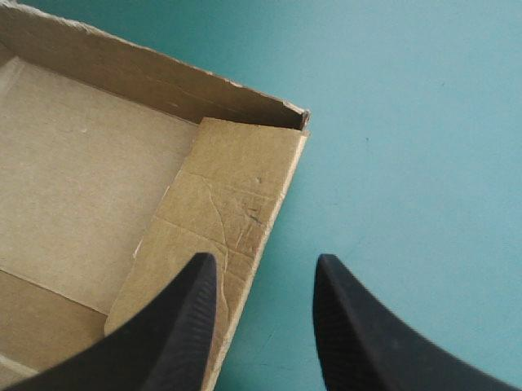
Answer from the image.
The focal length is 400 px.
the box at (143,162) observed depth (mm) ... 361
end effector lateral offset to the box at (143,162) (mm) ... left: 106
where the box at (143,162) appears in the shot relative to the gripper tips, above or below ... above
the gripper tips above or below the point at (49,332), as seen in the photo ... above
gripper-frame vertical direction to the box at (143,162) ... down
